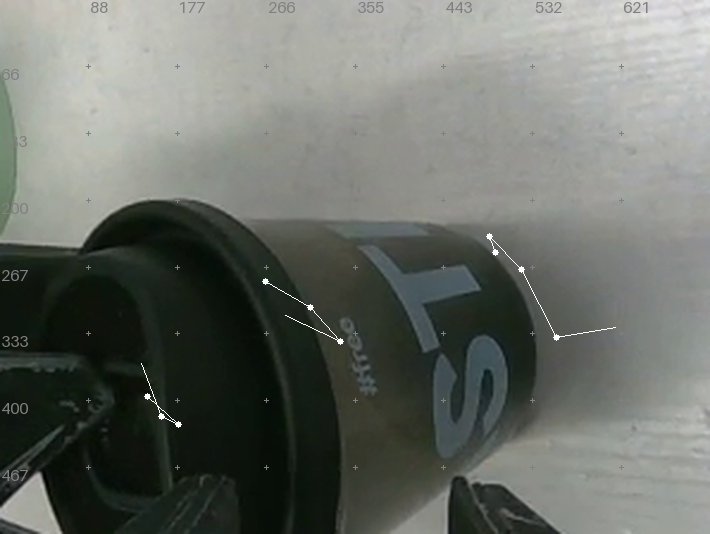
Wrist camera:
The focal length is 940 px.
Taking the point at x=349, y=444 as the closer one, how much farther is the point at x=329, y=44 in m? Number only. 0.109
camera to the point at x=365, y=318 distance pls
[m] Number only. 0.177
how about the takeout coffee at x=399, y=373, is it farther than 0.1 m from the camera Yes.
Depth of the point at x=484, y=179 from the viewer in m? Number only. 0.242
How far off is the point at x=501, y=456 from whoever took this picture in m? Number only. 0.252
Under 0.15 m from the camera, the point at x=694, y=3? No.
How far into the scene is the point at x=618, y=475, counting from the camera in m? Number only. 0.228
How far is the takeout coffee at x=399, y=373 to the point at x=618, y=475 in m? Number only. 0.081
